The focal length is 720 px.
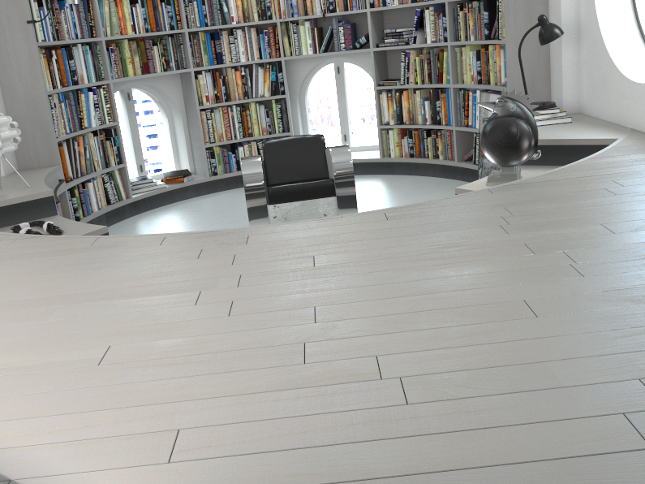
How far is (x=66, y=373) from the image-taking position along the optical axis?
6.58ft

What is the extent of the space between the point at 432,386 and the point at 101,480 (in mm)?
764

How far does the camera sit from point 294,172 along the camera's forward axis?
5.70 metres

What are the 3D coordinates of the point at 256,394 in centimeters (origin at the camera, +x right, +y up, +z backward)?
(-16, -37, -178)

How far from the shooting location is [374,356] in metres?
1.90

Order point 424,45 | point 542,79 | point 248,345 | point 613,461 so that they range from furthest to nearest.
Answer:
point 424,45
point 542,79
point 248,345
point 613,461

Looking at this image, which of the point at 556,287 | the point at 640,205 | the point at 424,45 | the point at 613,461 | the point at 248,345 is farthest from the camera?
the point at 424,45

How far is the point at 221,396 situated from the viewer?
1.79 m

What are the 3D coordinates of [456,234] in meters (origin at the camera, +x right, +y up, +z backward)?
(0.53, 0.03, -2.85)

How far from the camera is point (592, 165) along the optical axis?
3746mm

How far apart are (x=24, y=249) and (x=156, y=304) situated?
122cm

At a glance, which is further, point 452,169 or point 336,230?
point 452,169

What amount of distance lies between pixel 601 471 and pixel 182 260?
1939 millimetres

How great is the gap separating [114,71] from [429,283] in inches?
200

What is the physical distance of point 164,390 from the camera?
72.8 inches

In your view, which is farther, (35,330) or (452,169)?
(452,169)

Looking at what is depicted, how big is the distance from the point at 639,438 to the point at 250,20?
6479 millimetres

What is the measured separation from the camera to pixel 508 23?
555 centimetres

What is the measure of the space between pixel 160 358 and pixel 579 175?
7.86 ft

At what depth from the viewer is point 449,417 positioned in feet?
5.18

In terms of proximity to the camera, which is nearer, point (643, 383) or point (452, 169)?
point (643, 383)

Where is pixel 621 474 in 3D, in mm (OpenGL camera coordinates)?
(549, -425, -1334)

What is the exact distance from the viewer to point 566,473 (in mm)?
1354
